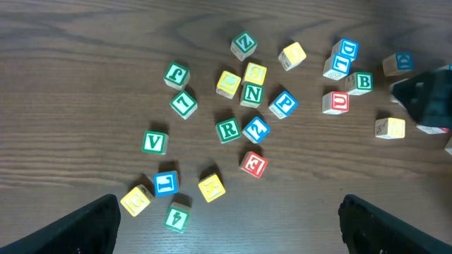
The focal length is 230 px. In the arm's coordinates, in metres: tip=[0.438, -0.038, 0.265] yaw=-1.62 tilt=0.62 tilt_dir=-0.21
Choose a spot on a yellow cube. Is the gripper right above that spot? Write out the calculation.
Yellow cube: pixel (210, 186)
Spot straight below the gripper: (207, 176)
Offset right in the image ~ 0.006 m
Offset up in the image ~ -0.014 m
Image right, in the arm's axes = (cos(yaw), sin(yaw)) = (cos(-1.62), sin(-1.62)) = (-0.049, -0.999)
Image up, in the arm's axes = (-sin(yaw), cos(yaw)) = (0.999, -0.049)
Move = offset right * image right + offset up * image up = 0.006 * (-0.049, -0.999) + (-0.014) * (0.999, -0.049) = (-0.014, -0.005) m
New position = tip + move = (0.438, -0.038) + (-0.014, -0.005) = (0.424, -0.043) m
Length of the move = sqrt((-0.014)**2 + (-0.005)**2) = 0.015 m
Lined up (within 0.02 m)? 0.015 < 0.02, so yes
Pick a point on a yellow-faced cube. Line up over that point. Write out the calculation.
Yellow-faced cube: pixel (228, 84)
Spot straight below the gripper: (207, 176)
Offset right in the image ~ 0.029 m
Offset up in the image ~ 0.139 m
Image right, in the arm's axes = (cos(yaw), sin(yaw)) = (cos(-1.62), sin(-1.62)) = (-0.049, -0.999)
Image up, in the arm's axes = (-sin(yaw), cos(yaw)) = (0.999, -0.049)
Move = offset right * image right + offset up * image up = 0.029 * (-0.049, -0.999) + 0.139 * (0.999, -0.049) = (0.137, -0.036) m
New position = tip + move = (0.438, -0.038) + (0.137, -0.036) = (0.575, -0.074) m
Length of the move = sqrt(0.137**2 + (-0.036)**2) = 0.142 m
Already lined up (within 0.02 m)? 0.142 >= 0.02, so no
